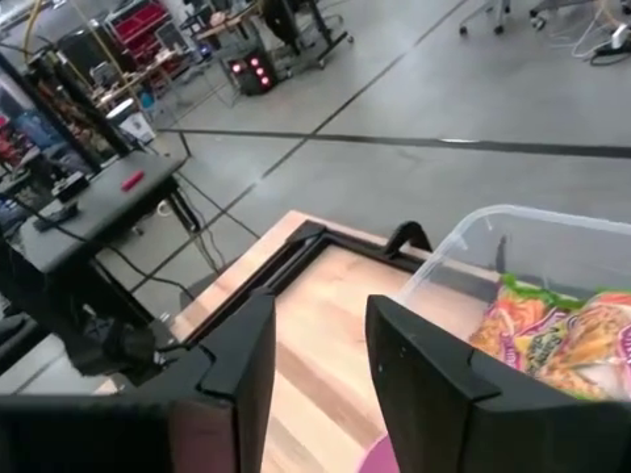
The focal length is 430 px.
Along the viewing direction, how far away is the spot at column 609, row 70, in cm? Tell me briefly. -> About 239 centimetres.
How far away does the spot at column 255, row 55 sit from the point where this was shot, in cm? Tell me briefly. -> It's roughly 494 centimetres from the lens.
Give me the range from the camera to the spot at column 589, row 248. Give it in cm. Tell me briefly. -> Approximately 38 centimetres.
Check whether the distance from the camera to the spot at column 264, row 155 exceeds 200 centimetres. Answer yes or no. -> Yes
